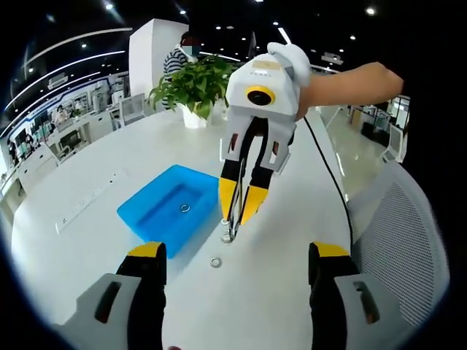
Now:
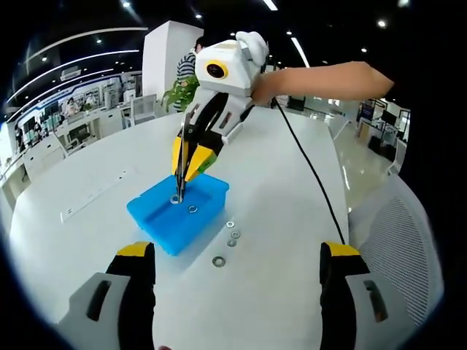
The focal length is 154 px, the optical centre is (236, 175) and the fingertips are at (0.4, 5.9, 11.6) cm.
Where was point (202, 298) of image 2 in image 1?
[202, 301]
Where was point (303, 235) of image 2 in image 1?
[301, 230]
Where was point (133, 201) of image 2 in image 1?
[123, 205]
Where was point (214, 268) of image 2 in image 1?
[211, 269]
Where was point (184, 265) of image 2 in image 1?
[180, 266]
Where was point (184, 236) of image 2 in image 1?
[179, 237]
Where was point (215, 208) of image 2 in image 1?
[208, 206]
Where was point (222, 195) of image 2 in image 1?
[214, 191]
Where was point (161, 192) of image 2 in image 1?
[152, 193]
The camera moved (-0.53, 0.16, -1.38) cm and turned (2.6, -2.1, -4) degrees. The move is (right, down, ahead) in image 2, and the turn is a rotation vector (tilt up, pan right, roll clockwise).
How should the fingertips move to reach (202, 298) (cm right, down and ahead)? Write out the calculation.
Same point in image 1: (202, 301)
Lens distortion: too large to triangulate
Depth by eye ≈ 15.6 cm
Right of the camera ≈ -4.6 cm
Down from the camera ≈ 16.8 cm
From the fingertips = (right, down, depth) − fingertips = (-4.6, 16.8, 15.6) − (0.4, 5.9, 11.6) = (-5.0, 10.9, 4.0) cm
Between the fingers? no
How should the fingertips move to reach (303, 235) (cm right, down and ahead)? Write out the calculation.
Same point in image 1: (301, 230)
Lens distortion: too large to triangulate
Depth by eye ≈ 25.7 cm
Right of the camera ≈ 12.9 cm
Down from the camera ≈ 11.6 cm
From the fingertips = (right, down, depth) − fingertips = (12.9, 11.6, 25.7) − (0.4, 5.9, 11.6) = (12.5, 5.7, 14.1) cm
Between the fingers? no
